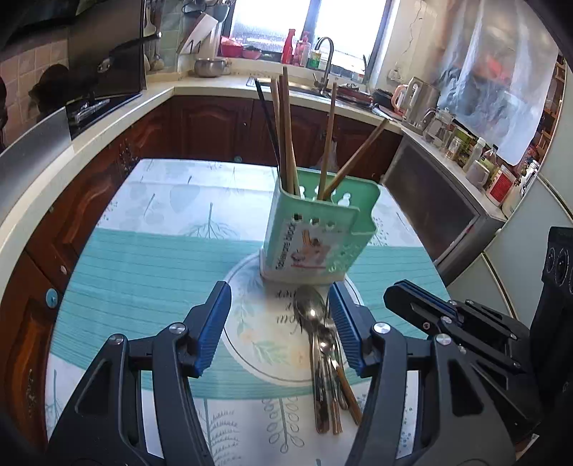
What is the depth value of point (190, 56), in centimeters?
Maybe 90.3 centimeters.
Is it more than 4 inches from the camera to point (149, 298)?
yep
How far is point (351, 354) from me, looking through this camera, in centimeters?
About 7.4 centimeters.
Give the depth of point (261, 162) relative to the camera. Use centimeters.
Around 108.7 centimeters.
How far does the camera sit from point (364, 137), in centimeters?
Estimated at 104.6 centimeters.
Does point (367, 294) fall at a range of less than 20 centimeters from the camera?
nope
